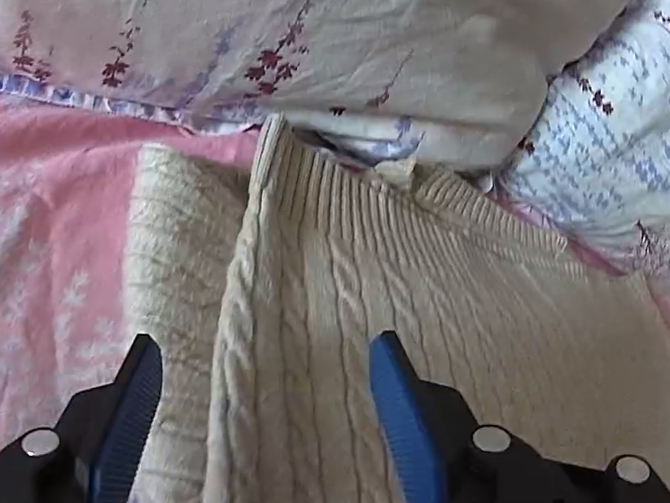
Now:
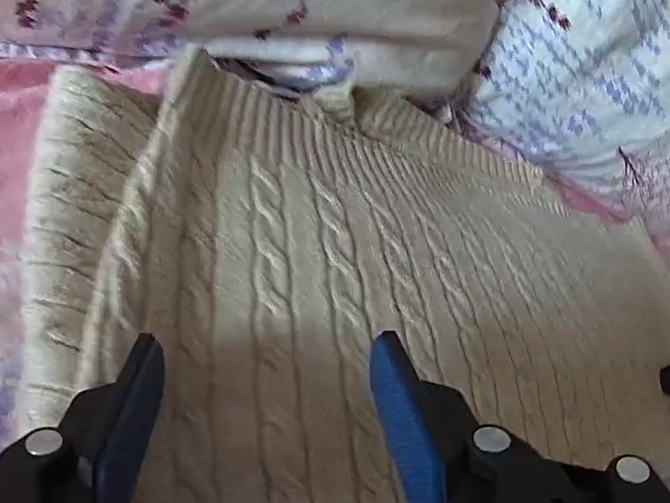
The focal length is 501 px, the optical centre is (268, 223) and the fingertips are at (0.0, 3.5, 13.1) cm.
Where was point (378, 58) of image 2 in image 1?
[441, 139]
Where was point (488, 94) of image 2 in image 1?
[528, 168]
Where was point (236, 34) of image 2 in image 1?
[314, 108]
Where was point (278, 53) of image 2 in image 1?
[349, 128]
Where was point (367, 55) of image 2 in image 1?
[431, 136]
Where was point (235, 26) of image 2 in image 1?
[316, 102]
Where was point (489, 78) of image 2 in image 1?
[531, 154]
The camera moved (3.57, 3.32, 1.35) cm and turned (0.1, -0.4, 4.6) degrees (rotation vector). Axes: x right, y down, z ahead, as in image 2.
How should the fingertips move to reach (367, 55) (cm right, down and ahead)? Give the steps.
Same point in image 1: (431, 136)
Lens distortion: small
Without the rotation = (431, 136) rotated by (-0.1, 0.4, -4.6) degrees = (427, 124)
Disparity in y = 124 - 55 = 69 px
Pixels from centre = 124 - 223 = -99 px
Depth = (focal length · move down - pixels from centre · move ahead) / disparity = (501 · 3.32 - (-99) · 1.35) / 69 = (1663.32 - (-133.65)) / 69 = 1796.97 / 69 = 26.0 cm
Right of the camera ≈ 5.4 cm
Down from the camera ≈ -9.1 cm
Offset = (right, down, depth) - fingertips = (5.4, -9.1, 26.0) - (0.0, 3.5, 13.1) = (5.4, -12.6, 12.9) cm
Between the fingers? no
